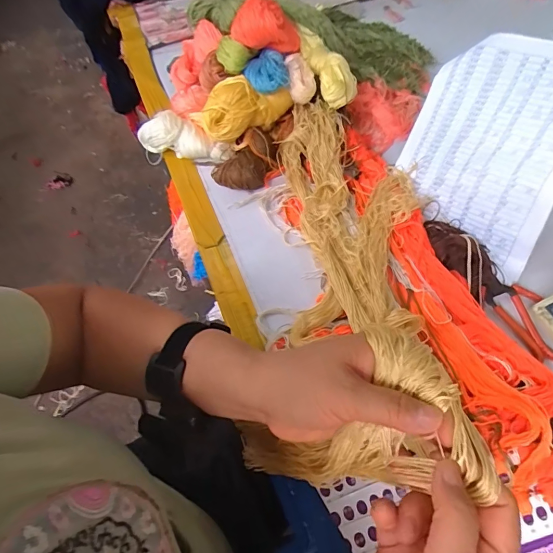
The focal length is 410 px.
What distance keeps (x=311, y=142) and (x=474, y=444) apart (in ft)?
1.471

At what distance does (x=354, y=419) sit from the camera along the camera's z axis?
0.240 meters

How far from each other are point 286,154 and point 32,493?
0.497 meters

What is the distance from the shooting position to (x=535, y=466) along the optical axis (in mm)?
366

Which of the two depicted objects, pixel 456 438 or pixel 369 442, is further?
pixel 369 442

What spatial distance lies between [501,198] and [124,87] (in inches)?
41.54

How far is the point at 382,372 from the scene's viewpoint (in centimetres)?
25.4

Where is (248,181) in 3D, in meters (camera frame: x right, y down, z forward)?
(-0.040, -0.137, 0.587)

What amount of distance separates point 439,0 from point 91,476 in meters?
1.102

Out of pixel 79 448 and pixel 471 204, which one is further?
pixel 471 204

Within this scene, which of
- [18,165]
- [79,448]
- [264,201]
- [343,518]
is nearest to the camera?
[79,448]

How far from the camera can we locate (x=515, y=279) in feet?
1.630

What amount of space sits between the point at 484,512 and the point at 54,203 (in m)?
1.673

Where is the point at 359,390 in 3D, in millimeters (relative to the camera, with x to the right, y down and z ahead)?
(50, 69, 242)

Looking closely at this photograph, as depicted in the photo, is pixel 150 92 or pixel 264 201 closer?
pixel 264 201

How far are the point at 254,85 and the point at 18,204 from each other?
1.368 metres

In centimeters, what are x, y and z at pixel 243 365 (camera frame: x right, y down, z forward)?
(-2.2, 6.1, 27.5)

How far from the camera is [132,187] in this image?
1532 mm

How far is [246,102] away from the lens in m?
0.545

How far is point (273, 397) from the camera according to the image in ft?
0.826

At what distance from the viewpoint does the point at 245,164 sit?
1.861 feet

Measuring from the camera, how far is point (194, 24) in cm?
62.1

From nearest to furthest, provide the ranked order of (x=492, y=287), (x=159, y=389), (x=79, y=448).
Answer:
(x=79, y=448) → (x=159, y=389) → (x=492, y=287)
